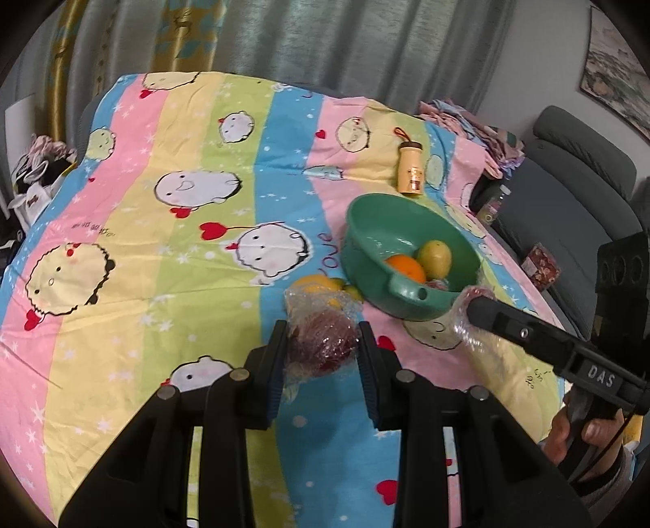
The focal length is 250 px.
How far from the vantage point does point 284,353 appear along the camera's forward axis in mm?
97

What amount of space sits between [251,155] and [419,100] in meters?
0.979

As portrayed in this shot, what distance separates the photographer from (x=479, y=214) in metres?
0.747

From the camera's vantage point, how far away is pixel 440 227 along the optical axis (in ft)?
1.240

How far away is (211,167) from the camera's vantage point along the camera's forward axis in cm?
46.6

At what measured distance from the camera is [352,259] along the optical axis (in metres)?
0.295

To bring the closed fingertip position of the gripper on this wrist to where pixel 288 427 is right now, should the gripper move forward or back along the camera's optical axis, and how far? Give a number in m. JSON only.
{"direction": "forward", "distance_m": 0.041}

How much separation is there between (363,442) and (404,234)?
32.5 centimetres

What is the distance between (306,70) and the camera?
73.9 centimetres

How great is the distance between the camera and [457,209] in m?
0.712

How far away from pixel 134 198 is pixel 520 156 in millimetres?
1184

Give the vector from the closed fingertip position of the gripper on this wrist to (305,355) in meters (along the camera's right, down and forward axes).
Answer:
(-0.009, 0.004, -0.028)

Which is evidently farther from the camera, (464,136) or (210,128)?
(464,136)

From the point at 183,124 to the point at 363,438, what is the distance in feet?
2.008

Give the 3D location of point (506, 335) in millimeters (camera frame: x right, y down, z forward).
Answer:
(101, 39, 108)

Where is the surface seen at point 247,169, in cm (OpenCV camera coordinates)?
(-17.4, -21.3, 50.6)

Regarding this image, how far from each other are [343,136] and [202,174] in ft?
1.081

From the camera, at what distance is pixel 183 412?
6.0cm

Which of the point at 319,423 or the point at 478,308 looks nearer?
the point at 478,308

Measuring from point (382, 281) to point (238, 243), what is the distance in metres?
0.192

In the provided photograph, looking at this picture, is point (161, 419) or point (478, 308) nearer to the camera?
point (161, 419)

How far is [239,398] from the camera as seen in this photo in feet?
0.224

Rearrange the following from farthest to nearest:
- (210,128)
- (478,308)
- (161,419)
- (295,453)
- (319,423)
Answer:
(210,128)
(319,423)
(295,453)
(478,308)
(161,419)

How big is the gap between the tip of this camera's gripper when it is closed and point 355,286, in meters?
0.177

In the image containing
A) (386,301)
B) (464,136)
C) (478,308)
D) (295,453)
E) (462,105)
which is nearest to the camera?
(478,308)

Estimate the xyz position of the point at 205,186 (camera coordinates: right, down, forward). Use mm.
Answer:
(-218, -143, 398)

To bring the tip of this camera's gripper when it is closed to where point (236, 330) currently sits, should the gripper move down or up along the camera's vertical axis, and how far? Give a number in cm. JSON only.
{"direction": "down", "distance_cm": 3.0}
